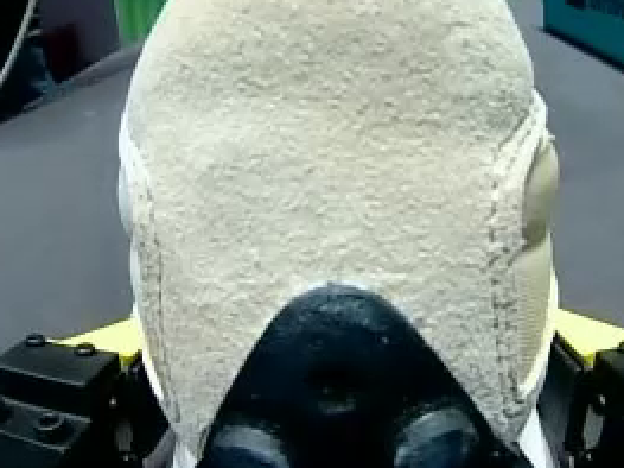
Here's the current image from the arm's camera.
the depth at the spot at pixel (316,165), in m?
0.069m
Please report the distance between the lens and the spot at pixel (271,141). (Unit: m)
0.070m
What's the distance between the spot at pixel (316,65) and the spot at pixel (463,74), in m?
0.021m
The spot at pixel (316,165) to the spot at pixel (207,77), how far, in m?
0.021m
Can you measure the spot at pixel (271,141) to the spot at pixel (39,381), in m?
0.057m
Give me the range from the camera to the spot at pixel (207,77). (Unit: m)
0.070m
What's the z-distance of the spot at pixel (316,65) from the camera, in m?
0.067m
